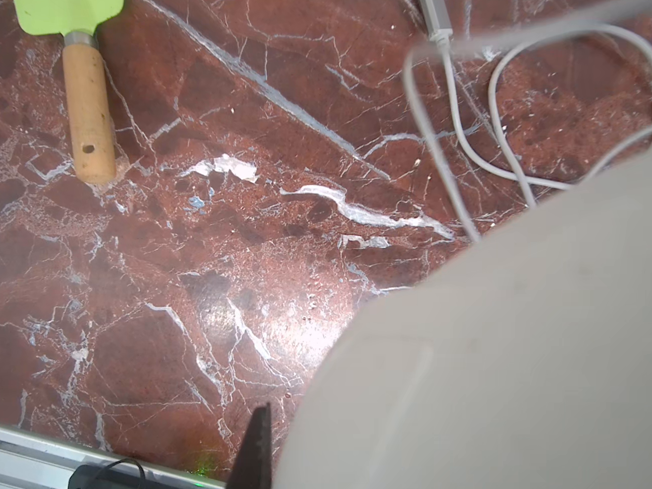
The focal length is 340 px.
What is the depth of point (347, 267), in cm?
24.8
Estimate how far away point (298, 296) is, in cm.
25.3
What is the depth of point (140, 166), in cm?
24.2
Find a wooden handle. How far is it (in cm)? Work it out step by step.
Location: (90, 121)
Endpoints: (81, 43), (97, 184)
Size in pixels = sqrt((97 - 81)^2 + (184 - 43)^2) = 142 px
True size ≈ 8.4 cm
Depth = focal length * true size / size in pixels = 340 * 8.4 / 142 = 20.1 cm
